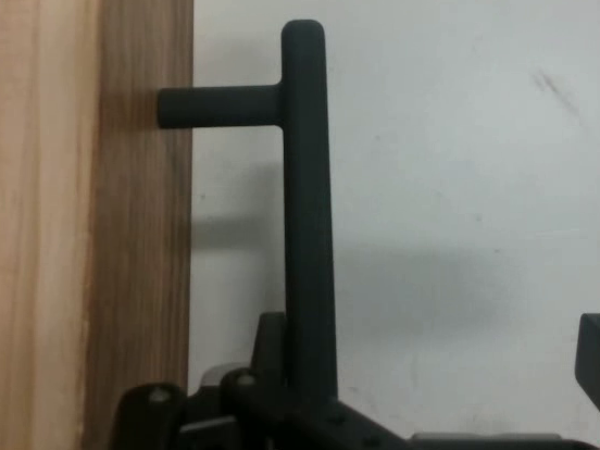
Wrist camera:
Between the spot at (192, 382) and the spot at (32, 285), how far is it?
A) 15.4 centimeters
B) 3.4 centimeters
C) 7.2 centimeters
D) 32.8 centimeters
A) 15.4 centimeters
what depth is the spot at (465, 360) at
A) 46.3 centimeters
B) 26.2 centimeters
B) 26.2 centimeters
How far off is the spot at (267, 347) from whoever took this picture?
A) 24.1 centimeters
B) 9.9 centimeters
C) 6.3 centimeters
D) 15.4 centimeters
D) 15.4 centimeters
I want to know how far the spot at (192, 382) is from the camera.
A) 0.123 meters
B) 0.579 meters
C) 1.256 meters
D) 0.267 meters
D) 0.267 meters
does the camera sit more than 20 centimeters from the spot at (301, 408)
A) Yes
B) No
B) No
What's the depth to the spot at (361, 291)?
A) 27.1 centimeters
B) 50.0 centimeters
A) 27.1 centimeters
